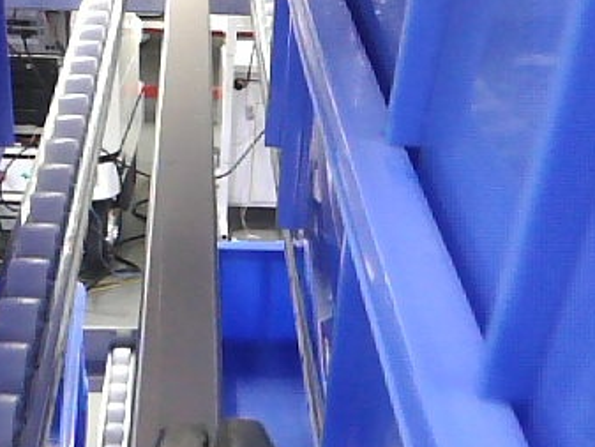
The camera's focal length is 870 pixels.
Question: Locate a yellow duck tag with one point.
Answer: I can't spot any yellow duck tag.

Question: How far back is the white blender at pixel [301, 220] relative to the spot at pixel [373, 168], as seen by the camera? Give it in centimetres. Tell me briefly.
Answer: I can't find the white blender in this picture.

